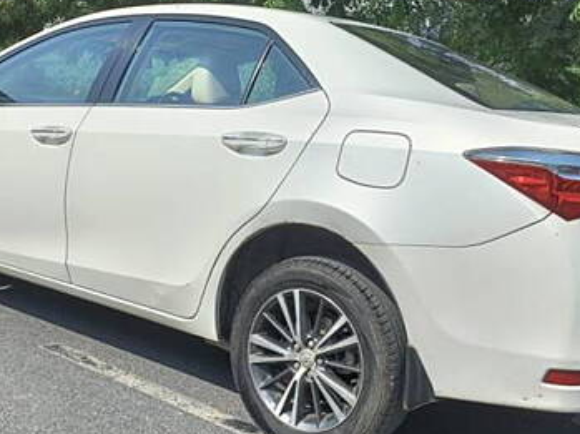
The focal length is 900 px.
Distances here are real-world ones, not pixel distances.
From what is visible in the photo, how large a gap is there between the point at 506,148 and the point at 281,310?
101 centimetres

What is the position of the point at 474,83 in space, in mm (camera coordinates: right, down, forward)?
(737, -532, 3611)

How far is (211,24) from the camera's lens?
151 inches

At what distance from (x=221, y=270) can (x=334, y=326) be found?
53cm

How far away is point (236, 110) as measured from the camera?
139 inches

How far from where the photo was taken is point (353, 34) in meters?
3.71

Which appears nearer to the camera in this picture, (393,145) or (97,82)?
(393,145)

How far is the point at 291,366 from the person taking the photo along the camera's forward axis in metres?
3.35

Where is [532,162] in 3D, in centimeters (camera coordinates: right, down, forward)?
(76, -17, 286)

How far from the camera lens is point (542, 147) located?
114 inches

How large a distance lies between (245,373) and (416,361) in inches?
28.7

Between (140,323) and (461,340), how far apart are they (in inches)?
95.4

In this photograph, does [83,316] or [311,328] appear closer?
[311,328]

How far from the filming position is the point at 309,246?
133 inches

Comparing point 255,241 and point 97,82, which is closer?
point 255,241

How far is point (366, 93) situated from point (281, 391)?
3.78 ft

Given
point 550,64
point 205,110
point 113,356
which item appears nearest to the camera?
point 205,110

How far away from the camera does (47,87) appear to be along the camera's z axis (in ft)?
14.4

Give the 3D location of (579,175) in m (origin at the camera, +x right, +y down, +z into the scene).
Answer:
(0.90, -0.13, 2.83)

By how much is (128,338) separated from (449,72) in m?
2.14

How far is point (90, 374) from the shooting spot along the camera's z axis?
13.3 feet

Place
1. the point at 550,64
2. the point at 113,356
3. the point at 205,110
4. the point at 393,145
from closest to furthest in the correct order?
the point at 393,145 < the point at 205,110 < the point at 113,356 < the point at 550,64

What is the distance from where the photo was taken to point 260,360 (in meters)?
3.40
